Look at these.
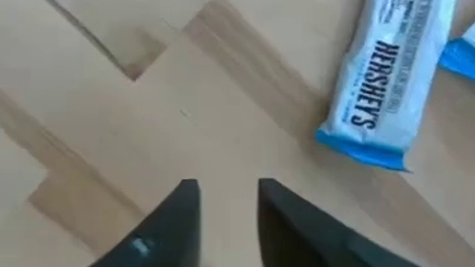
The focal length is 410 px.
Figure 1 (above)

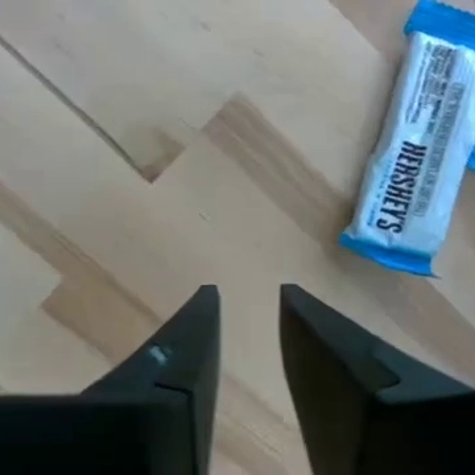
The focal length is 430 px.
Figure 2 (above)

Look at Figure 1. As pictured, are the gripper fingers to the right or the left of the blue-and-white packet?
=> Left.
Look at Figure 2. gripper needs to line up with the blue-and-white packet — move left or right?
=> Right.
